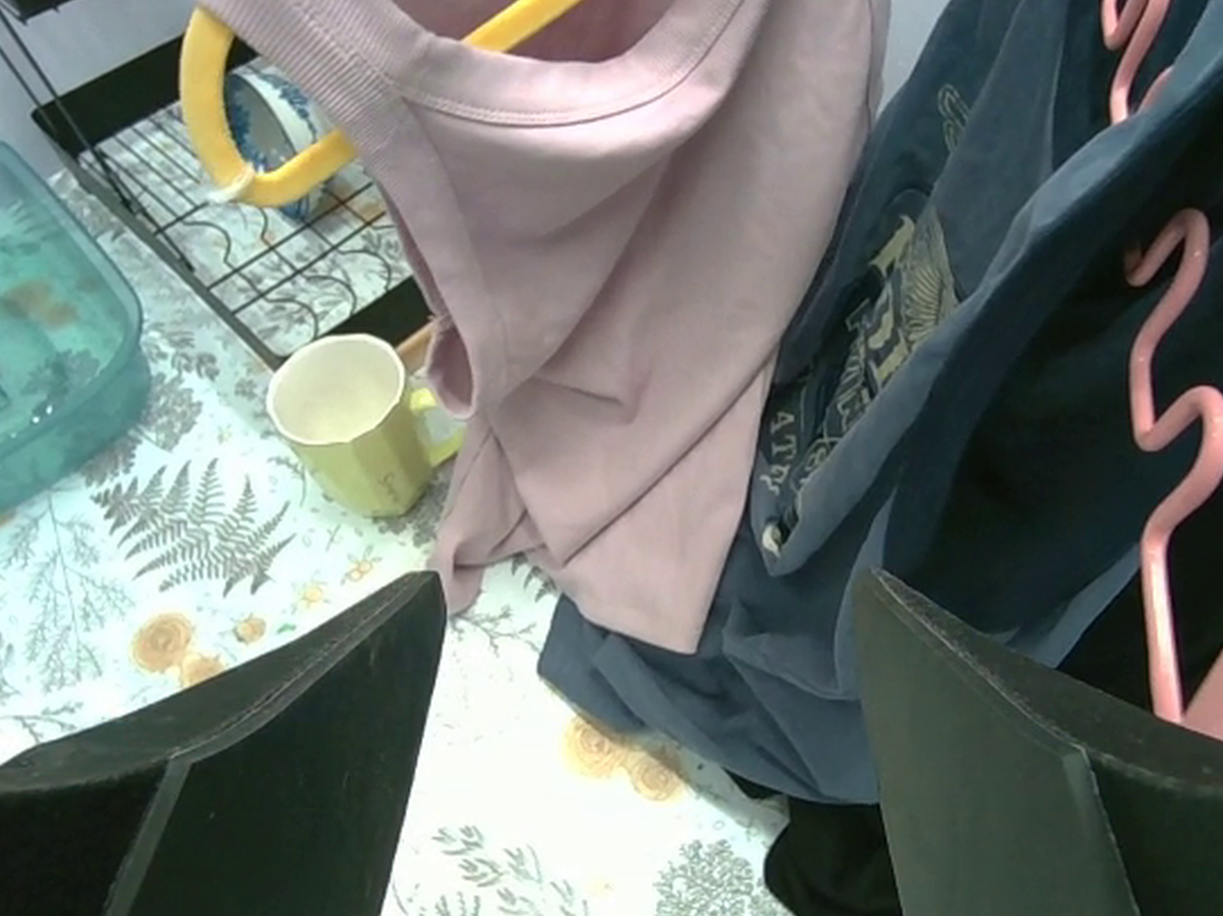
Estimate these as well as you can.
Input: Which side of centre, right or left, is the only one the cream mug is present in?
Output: Left
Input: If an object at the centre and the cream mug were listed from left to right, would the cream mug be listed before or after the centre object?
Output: Before
